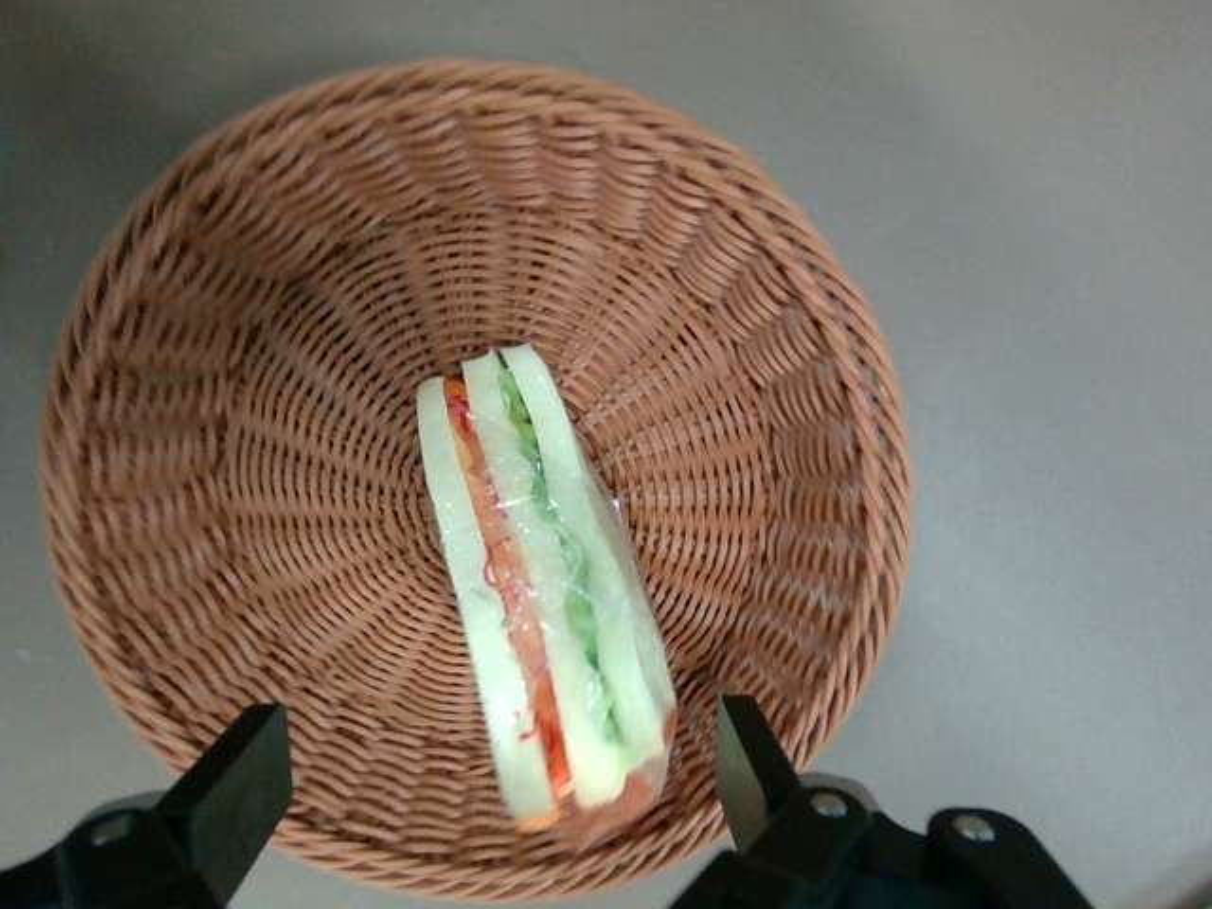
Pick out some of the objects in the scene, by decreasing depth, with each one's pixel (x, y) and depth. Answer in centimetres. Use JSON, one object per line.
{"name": "brown wicker basket", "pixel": [239, 516], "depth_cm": 29.0}
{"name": "wrapped sandwich", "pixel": [567, 652], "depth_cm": 20.6}

